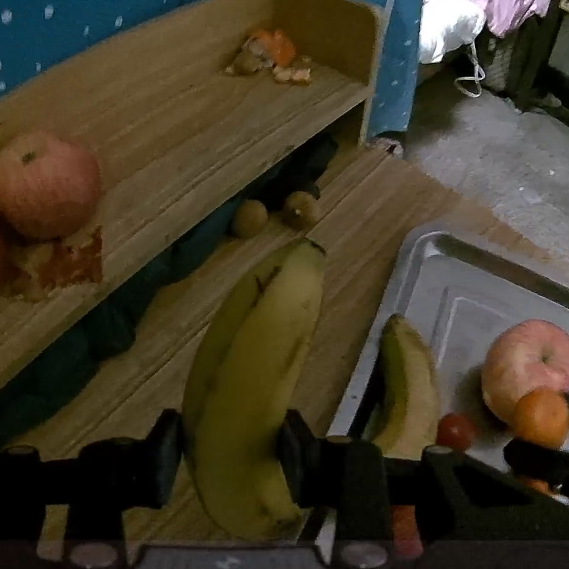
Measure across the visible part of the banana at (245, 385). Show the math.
Physical size ≈ 3.1 cm
Edge pixels: (188, 380), (292, 390)
Apparent size = √((292 − 188)² + (390 − 380)²) = 104 px
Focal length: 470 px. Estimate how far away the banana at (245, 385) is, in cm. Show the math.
Distance from the camera = focal length × physical size / apparent size = 470 × 3.1 / 104 = 14.0 cm
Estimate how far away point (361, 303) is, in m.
0.313
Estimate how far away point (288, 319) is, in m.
0.128
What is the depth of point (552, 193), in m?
1.385
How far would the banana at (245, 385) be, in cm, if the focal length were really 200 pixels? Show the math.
Distance from the camera = focal length × physical size / apparent size = 200 × 3.1 / 104 = 6.0 cm
